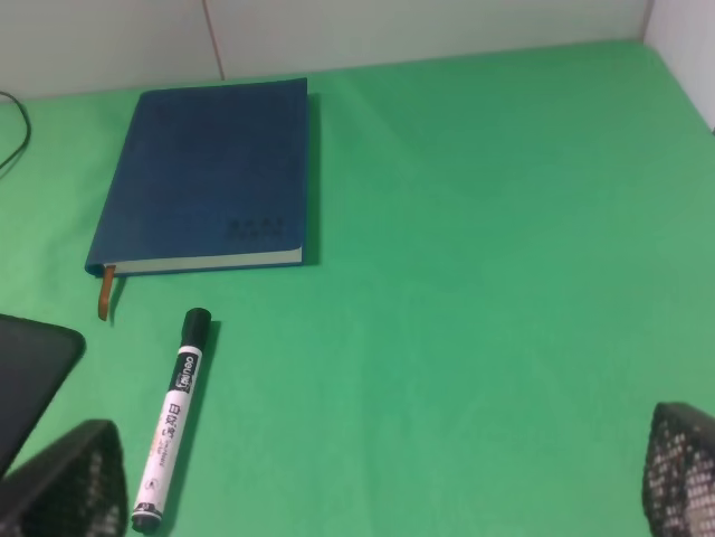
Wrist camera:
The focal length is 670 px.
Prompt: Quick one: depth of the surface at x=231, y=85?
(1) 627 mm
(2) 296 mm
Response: (1)

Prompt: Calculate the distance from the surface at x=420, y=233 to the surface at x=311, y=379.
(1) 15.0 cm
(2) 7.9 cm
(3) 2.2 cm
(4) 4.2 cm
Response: (1)

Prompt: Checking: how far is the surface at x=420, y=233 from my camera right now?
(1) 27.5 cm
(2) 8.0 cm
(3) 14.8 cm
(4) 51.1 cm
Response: (4)

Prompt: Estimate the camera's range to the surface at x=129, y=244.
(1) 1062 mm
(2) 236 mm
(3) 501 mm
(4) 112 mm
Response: (3)

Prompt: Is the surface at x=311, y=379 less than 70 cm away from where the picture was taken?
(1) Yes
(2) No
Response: (1)

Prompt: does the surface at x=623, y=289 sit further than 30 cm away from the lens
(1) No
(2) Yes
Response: (2)

